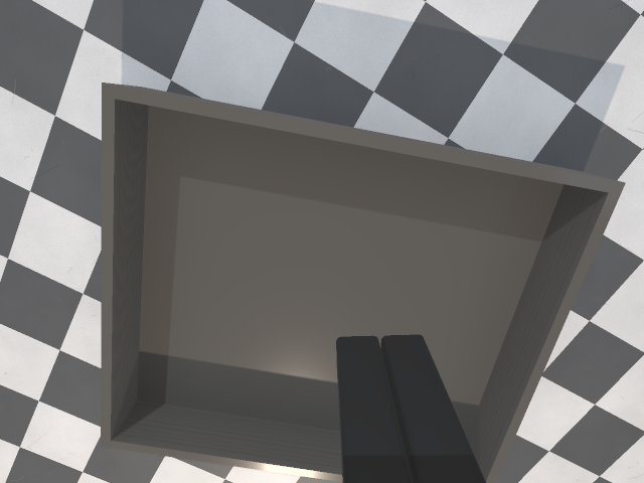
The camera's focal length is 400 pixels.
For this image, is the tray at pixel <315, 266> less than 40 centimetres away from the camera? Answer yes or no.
yes
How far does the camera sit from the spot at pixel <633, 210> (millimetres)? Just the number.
206
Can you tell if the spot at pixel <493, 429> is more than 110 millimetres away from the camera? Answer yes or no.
yes
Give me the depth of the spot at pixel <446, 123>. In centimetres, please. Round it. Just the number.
19
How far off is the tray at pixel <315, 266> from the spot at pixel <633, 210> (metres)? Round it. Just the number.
0.17
